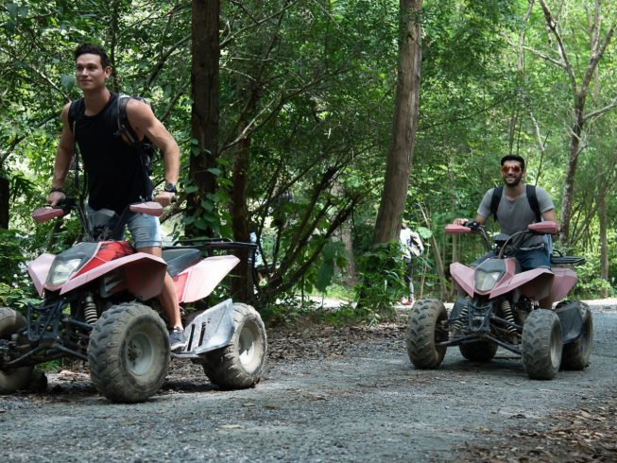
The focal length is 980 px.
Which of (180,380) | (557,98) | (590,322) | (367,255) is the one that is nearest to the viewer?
(180,380)

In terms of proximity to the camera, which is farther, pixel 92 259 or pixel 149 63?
pixel 149 63

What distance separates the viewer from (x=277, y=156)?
51.1 feet

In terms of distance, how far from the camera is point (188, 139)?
1172cm

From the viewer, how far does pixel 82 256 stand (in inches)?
250

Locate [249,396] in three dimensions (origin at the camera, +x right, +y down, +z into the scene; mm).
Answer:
(-407, 1148, 6817)

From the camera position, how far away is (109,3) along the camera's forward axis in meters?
11.5

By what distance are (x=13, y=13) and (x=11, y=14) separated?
0.05 m

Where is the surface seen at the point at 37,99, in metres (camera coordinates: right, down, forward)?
(-3.11, -1.51, 11.32)

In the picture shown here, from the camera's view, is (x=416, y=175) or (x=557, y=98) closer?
(x=416, y=175)

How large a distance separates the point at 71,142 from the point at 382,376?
3274mm

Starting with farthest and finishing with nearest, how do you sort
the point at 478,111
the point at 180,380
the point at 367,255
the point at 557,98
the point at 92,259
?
the point at 557,98 > the point at 478,111 > the point at 367,255 > the point at 180,380 > the point at 92,259

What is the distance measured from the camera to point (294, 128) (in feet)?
49.1

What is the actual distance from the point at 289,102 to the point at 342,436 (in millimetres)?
9949

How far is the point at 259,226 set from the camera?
1567 centimetres

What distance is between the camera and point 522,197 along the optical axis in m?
9.21

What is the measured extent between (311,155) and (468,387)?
8021 millimetres

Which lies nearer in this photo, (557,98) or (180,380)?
(180,380)

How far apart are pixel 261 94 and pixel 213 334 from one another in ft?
24.5

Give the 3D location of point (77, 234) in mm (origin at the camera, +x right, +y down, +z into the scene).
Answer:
(-2425, 35, 10324)

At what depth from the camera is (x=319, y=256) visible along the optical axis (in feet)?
48.5

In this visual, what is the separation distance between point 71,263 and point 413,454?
2.71 metres

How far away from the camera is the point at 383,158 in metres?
16.7
